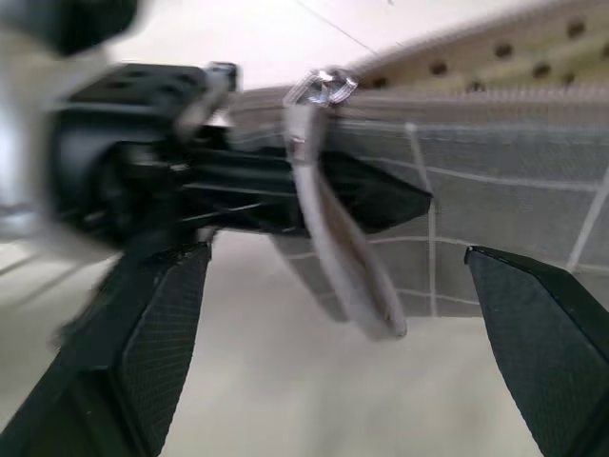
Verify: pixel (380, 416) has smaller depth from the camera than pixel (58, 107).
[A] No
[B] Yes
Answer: A
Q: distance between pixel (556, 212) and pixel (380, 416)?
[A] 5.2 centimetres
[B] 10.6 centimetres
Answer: B
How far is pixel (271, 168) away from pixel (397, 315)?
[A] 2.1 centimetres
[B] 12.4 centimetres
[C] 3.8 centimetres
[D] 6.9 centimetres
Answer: D
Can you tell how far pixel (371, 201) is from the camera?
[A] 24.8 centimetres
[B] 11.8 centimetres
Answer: B
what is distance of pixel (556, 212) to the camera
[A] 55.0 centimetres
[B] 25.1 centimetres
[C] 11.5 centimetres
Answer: C
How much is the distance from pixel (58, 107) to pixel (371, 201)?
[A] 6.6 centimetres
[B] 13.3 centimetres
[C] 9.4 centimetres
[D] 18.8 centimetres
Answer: C
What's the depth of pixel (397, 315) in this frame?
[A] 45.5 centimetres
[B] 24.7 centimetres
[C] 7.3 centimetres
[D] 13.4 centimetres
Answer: D
